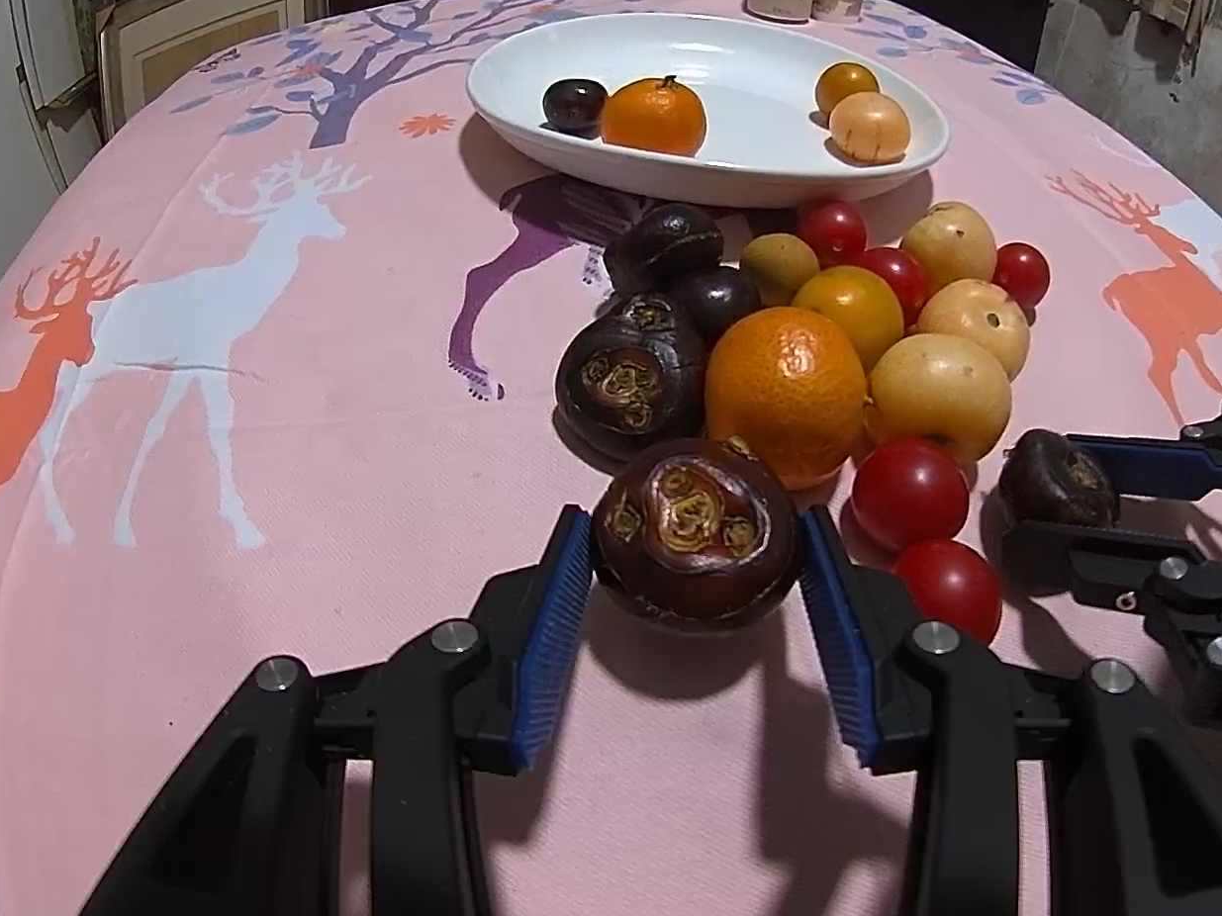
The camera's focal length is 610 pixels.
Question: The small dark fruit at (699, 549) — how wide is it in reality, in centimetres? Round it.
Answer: ~4 centimetres.

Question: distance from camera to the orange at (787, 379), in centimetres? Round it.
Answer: ~14 centimetres.

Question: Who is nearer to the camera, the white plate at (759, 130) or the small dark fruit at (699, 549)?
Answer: The small dark fruit.

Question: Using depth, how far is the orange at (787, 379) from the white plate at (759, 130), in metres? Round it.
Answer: ~0.22 metres.

